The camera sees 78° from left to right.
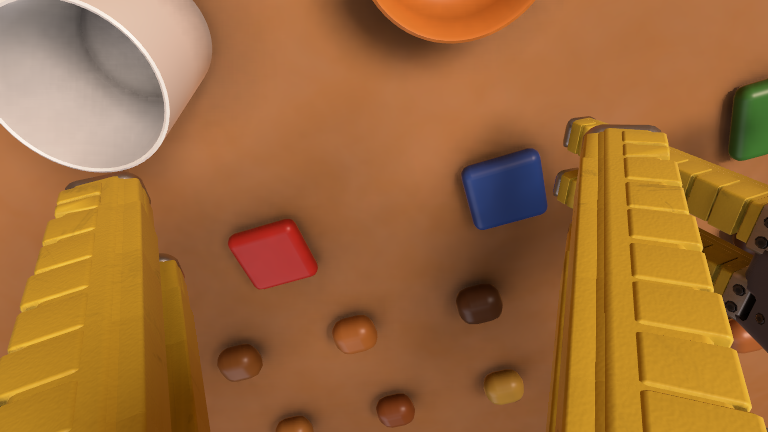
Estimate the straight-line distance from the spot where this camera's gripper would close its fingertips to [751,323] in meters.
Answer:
0.151

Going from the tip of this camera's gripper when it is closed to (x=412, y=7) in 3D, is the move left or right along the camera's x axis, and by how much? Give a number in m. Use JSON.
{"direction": "right", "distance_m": 0.020}

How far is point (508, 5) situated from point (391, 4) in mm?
60

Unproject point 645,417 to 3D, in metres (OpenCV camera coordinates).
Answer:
(0.034, 0.026, 0.062)

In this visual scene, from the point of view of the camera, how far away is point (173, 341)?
12.2cm

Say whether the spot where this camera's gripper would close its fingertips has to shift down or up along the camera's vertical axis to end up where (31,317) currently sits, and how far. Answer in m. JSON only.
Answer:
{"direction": "down", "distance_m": 0.020}

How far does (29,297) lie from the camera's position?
0.092 m

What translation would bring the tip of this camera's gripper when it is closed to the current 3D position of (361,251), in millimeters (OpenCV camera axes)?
(-13, 30, 232)

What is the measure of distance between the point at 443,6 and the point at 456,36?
0.088 feet

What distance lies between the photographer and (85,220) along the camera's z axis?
11.3 centimetres

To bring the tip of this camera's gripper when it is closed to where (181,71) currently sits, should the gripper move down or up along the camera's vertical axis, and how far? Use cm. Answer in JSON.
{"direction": "up", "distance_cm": 6.7}

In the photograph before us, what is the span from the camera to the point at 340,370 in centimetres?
46.3

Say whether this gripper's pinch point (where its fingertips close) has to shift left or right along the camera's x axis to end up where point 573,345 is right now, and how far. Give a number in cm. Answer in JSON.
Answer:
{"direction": "right", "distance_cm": 3.4}

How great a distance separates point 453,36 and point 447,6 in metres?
0.026

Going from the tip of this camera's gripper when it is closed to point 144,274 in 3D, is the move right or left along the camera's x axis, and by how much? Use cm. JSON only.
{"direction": "left", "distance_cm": 4.4}

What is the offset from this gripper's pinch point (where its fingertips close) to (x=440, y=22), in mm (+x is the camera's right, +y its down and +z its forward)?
(35, -102, 109)

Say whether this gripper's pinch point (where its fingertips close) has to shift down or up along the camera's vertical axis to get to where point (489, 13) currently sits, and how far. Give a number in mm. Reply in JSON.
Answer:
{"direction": "up", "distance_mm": 105}

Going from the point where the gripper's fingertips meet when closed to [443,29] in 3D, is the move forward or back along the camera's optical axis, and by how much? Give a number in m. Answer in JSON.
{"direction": "forward", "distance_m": 0.105}

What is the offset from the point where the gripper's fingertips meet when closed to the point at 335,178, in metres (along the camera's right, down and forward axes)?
(-0.029, -0.025, 0.193)

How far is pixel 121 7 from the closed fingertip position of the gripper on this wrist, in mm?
147
